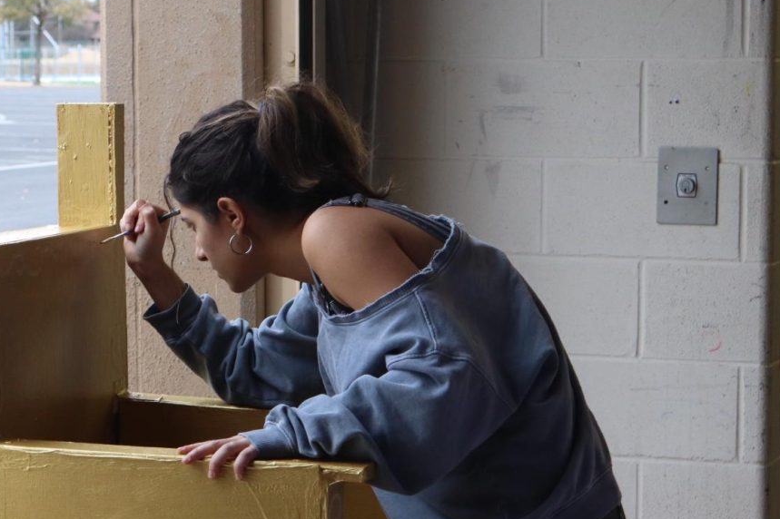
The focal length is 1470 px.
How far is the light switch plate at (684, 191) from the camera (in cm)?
322.5
